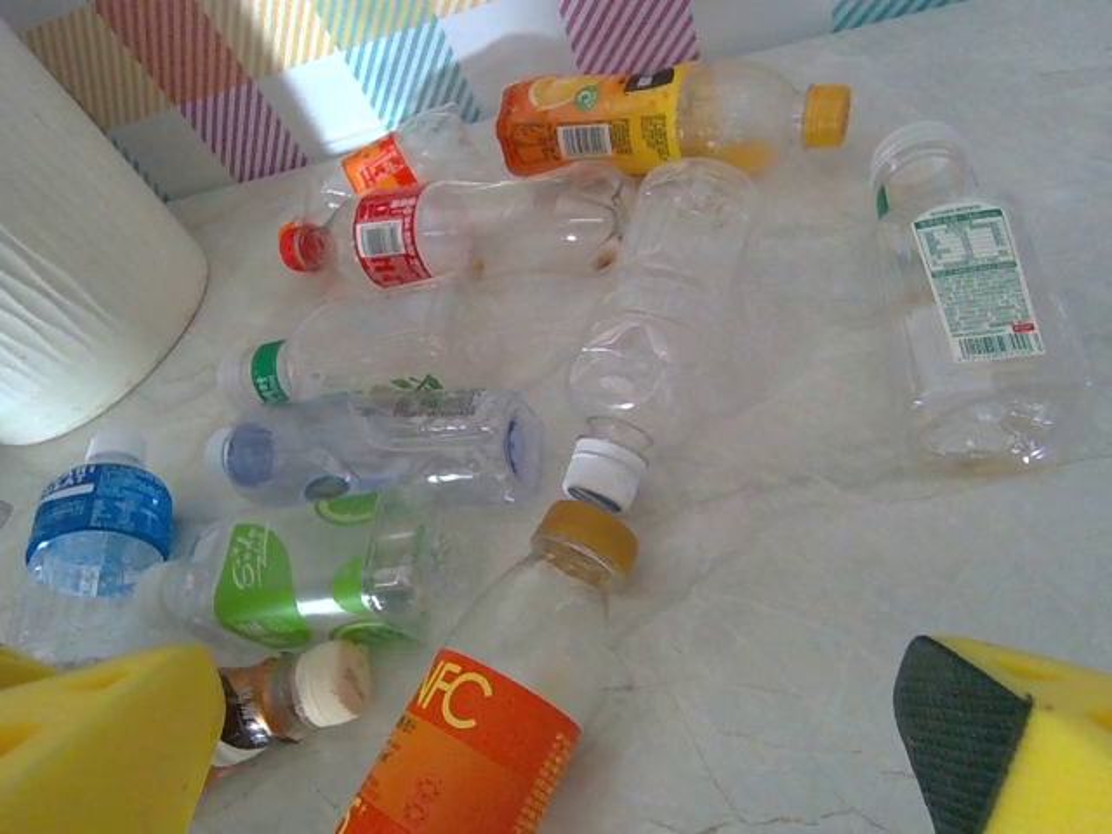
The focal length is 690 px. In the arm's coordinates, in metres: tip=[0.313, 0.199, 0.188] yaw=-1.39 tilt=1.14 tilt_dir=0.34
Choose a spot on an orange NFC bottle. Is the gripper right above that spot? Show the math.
Orange NFC bottle: pixel (504, 694)
Spot straight below the gripper: (735, 831)
Error right in the picture ≈ -0.061 m
Error up in the picture ≈ 0.035 m
Picture right, in the arm's axes = (cos(yaw), sin(yaw)) = (cos(-1.39), sin(-1.39)) = (0.180, -0.984)
Picture up, in the arm's axes = (-sin(yaw), cos(yaw)) = (0.984, 0.180)
Move = error right × picture right + error up × picture up = -0.061 × (0.180, -0.984) + 0.035 × (0.984, 0.180) = (0.023, 0.066) m
Target = tip + move = (0.313, 0.199) + (0.023, 0.066) = (0.336, 0.265) m
Distance to move = √(0.023² + 0.066²) = 0.070 m
Lined up (within 0.02 m)? 0.070 ≥ 0.02, so no
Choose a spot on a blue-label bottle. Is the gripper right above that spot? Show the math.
Blue-label bottle: pixel (96, 513)
Spot straight below the gripper: (735, 831)
Error right in the picture ≈ -0.287 m
Error up in the picture ≈ 0.144 m
Picture right, in the arm's axes = (cos(yaw), sin(yaw)) = (cos(-1.39), sin(-1.39)) = (0.180, -0.984)
Picture up, in the arm's axes = (-sin(yaw), cos(yaw)) = (0.984, 0.180)
Move = error right × picture right + error up × picture up = -0.287 × (0.180, -0.984) + 0.144 × (0.984, 0.180) = (0.090, 0.308) m
Target = tip + move = (0.313, 0.199) + (0.090, 0.308) = (0.403, 0.507) m
Distance to move = √(0.090² + 0.308²) = 0.321 m
Lined up (within 0.02 m)? 0.321 ≥ 0.02, so no
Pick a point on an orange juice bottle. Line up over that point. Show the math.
Orange juice bottle: pixel (645, 117)
Spot straight below the gripper: (735, 831)
Error right in the picture ≈ 0.016 m (as if seen from straight overhead; perspective puts the point's pixel left of the landing spot)
Error up in the picture ≈ 0.334 m
Picture right, in the arm's axes = (cos(yaw), sin(yaw)) = (cos(-1.39), sin(-1.39)) = (0.180, -0.984)
Picture up, in the arm's axes = (-sin(yaw), cos(yaw)) = (0.984, 0.180)
Move = error right × picture right + error up × picture up = 0.016 × (0.180, -0.984) + 0.334 × (0.984, 0.180) = (0.332, 0.044) m
Target = tip + move = (0.313, 0.199) + (0.332, 0.044) = (0.645, 0.243) m
Distance to move = √(0.332² + 0.044²) = 0.335 m
Already lined up (within 0.02 m)? 0.335 ≥ 0.02, so no
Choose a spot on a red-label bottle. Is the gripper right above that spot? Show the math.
Red-label bottle: pixel (452, 235)
Spot straight below the gripper: (735, 831)
Error right in the picture ≈ -0.104 m
Error up in the picture ≈ 0.297 m
Picture right, in the arm's axes = (cos(yaw), sin(yaw)) = (cos(-1.39), sin(-1.39)) = (0.180, -0.984)
Picture up, in the arm's axes = (-sin(yaw), cos(yaw)) = (0.984, 0.180)
Move = error right × picture right + error up × picture up = -0.104 × (0.180, -0.984) + 0.297 × (0.984, 0.180) = (0.274, 0.156) m
Target = tip + move = (0.313, 0.199) + (0.274, 0.156) = (0.587, 0.355) m
Distance to move = √(0.274² + 0.156²) = 0.315 m
Lined up (within 0.02 m)? 0.315 ≥ 0.02, so no
